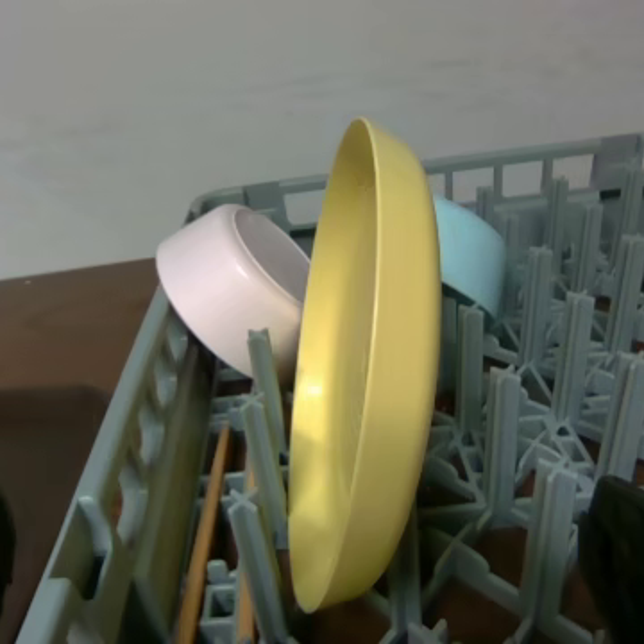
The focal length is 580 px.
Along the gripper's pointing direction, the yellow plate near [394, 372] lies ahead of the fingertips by 5.4 centimetres.
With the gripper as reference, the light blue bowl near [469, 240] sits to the right.
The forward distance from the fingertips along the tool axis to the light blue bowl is 25.0 centimetres.
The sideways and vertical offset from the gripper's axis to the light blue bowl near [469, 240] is 10.2 centimetres right and 2.6 centimetres down.
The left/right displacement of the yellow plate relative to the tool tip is 2.6 centimetres right.
